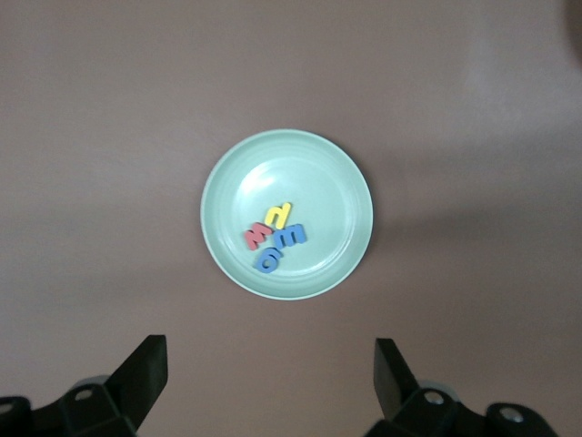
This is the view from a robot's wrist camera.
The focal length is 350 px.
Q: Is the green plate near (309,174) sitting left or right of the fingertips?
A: right
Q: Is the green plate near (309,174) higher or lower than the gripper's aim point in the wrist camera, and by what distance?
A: up: 9.7 centimeters
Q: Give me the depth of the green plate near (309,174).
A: 42.0 centimeters
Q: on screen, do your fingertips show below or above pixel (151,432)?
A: above
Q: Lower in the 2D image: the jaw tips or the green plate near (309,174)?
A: the jaw tips
